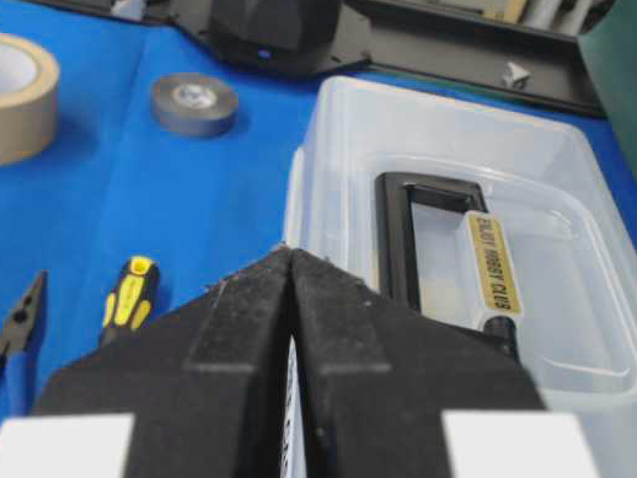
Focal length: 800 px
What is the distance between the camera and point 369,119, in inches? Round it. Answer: The camera is 19 in from point 369,119.
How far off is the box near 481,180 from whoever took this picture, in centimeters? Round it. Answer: Looks like 50 cm.
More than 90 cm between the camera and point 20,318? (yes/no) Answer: no
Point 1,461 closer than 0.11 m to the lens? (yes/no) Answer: yes
